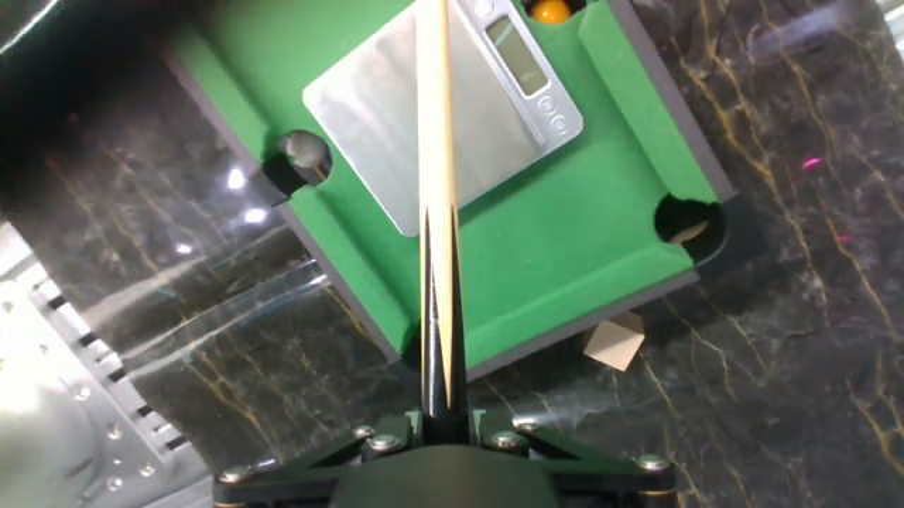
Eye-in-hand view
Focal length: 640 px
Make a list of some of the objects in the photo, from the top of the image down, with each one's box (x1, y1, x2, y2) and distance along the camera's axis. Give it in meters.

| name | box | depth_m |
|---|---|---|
| silver digital scale | [302, 0, 583, 237] | 0.343 |
| green mini pool table | [170, 0, 760, 377] | 0.363 |
| beige wooden block | [585, 312, 646, 371] | 0.426 |

